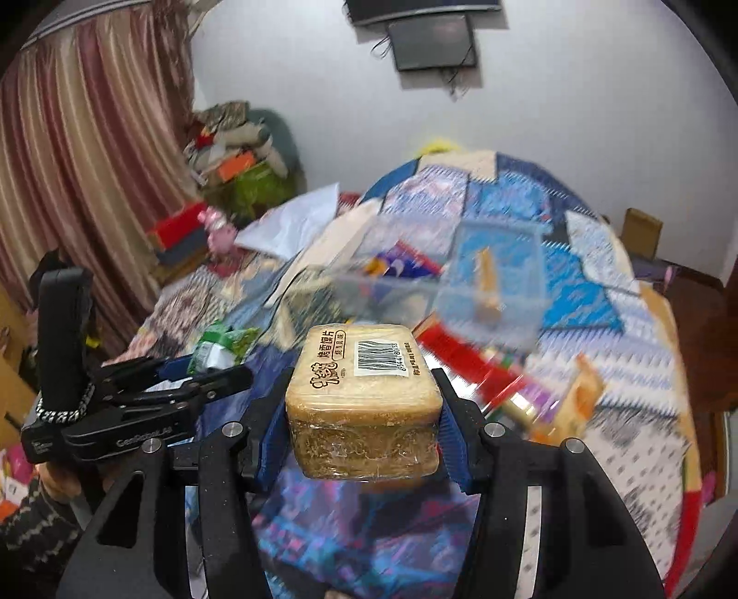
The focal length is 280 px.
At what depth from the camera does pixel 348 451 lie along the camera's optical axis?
3.53 inches

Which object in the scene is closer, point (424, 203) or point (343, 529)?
point (343, 529)

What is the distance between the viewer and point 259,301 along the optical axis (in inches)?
21.03

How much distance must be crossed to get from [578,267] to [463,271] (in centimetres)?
20.3

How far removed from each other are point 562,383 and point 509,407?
78 millimetres

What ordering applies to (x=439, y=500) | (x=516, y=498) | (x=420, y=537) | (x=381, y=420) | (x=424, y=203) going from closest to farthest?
(x=516, y=498) < (x=381, y=420) < (x=420, y=537) < (x=439, y=500) < (x=424, y=203)

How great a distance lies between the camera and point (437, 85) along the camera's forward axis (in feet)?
3.460

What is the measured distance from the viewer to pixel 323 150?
61.99 inches

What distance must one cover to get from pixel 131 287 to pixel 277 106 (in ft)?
4.856

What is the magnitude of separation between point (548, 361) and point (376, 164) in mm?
1535

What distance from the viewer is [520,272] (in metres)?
0.373

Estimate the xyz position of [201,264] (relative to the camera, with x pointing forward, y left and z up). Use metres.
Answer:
(1.046, 0.662, 0.174)

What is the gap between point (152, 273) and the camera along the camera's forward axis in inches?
41.80

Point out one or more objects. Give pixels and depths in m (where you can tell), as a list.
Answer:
- wrapped tan cake block (365,392): 0.093 m
- clear plastic bin (466,281)

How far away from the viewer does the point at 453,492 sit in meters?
0.185

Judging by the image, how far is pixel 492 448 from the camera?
65 millimetres

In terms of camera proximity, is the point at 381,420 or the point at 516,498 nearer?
the point at 516,498

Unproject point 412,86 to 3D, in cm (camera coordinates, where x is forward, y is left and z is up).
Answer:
(110.5, -26.1, 110.5)
